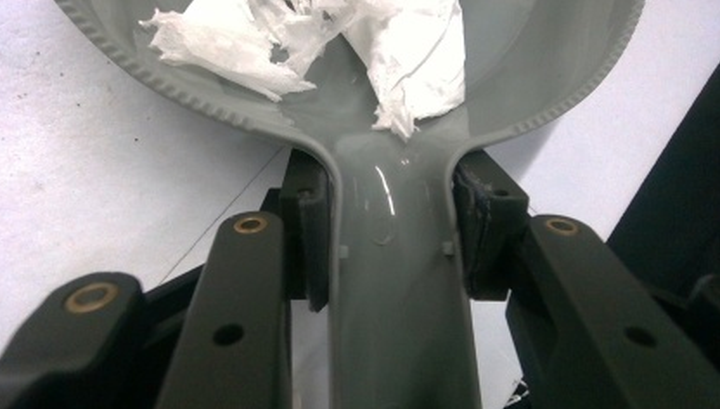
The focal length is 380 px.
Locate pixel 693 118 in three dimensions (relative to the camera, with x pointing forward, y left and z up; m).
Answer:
(0.147, -0.131, 0.034)

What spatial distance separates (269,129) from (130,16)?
0.173 feet

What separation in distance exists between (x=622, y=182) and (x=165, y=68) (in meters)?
0.154

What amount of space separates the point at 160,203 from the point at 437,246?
0.078 meters

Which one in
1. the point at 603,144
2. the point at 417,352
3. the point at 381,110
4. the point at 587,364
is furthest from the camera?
the point at 603,144

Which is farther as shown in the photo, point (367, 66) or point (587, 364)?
point (367, 66)

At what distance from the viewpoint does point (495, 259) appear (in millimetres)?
83

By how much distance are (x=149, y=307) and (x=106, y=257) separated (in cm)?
4.7

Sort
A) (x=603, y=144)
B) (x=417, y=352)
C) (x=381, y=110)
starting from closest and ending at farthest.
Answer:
(x=417, y=352)
(x=381, y=110)
(x=603, y=144)

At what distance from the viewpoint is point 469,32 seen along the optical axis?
0.121m

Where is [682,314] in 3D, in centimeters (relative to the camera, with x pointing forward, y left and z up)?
(6.7, -5.8, -2.0)

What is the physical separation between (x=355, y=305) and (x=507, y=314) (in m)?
0.035

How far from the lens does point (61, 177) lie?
0.104m

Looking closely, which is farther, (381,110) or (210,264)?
(381,110)

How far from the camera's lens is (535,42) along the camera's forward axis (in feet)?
0.389

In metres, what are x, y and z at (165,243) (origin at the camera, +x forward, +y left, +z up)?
(0.106, 0.055, -0.011)

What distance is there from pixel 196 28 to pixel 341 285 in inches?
3.09

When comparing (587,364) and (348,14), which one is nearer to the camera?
(587,364)

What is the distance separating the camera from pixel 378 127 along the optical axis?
108 millimetres

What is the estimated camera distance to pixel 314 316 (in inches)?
4.39

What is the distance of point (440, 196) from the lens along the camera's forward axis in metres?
0.095

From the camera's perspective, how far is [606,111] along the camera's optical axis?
140 millimetres

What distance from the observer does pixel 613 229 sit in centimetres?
13.4
